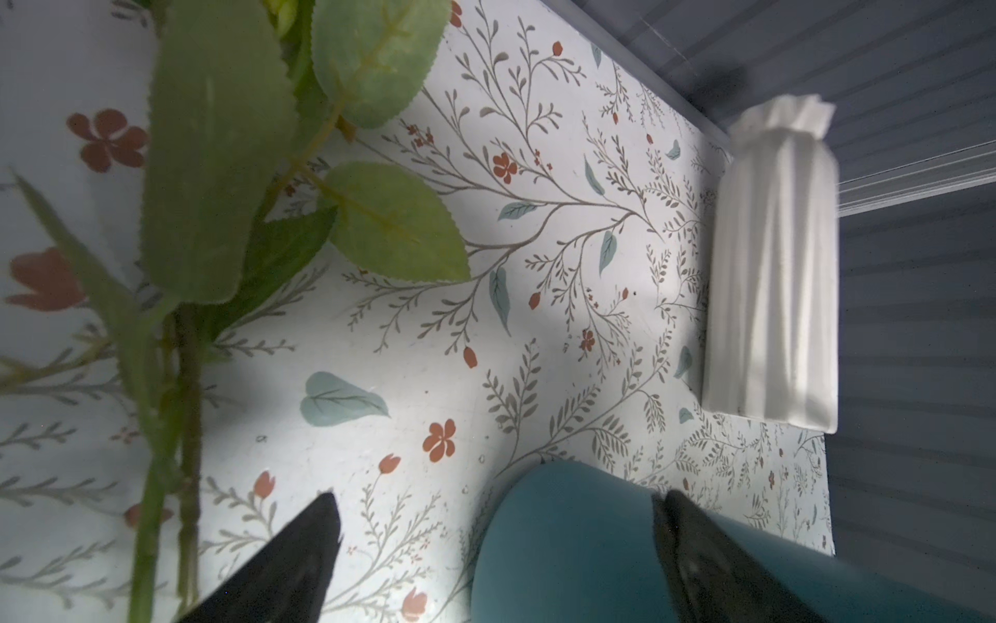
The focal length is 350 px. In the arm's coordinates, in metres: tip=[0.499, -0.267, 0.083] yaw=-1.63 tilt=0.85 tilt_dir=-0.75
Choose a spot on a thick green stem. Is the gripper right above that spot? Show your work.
Thick green stem: pixel (195, 513)
Spot straight below the gripper: (405, 464)
Gap right in the picture ≈ -0.065 m
Gap up in the picture ≈ 0.001 m
Picture right, in the arm's axes = (cos(yaw), sin(yaw)) = (cos(-1.63), sin(-1.63)) = (-0.059, -0.998)
Picture up, in the arm's axes = (-sin(yaw), cos(yaw)) = (0.998, -0.059)
Move = gap right · picture right + gap up · picture up = -0.065 · (-0.059, -0.998) + 0.001 · (0.998, -0.059) = (0.005, 0.065) m
Goal = tip + move = (0.499, -0.267) + (0.005, 0.065) = (0.504, -0.202) m
Distance to move = √(0.005² + 0.065²) = 0.065 m
Lined up (within 0.02 m)? 0.065 ≥ 0.02, so no
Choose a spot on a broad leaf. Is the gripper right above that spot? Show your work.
Broad leaf: pixel (375, 42)
Spot straight below the gripper: (405, 464)
Gap right in the picture ≈ -0.031 m
Gap up in the picture ≈ 0.135 m
Picture right, in the arm's axes = (cos(yaw), sin(yaw)) = (cos(-1.63), sin(-1.63)) = (-0.059, -0.998)
Picture up, in the arm's axes = (-sin(yaw), cos(yaw)) = (0.998, -0.059)
Move = gap right · picture right + gap up · picture up = -0.031 · (-0.059, -0.998) + 0.135 · (0.998, -0.059) = (0.137, 0.023) m
Goal = tip + move = (0.499, -0.267) + (0.137, 0.023) = (0.636, -0.244) m
Distance to move = √(0.137² + 0.023²) = 0.139 m
Lined up (within 0.02 m)? 0.139 ≥ 0.02, so no
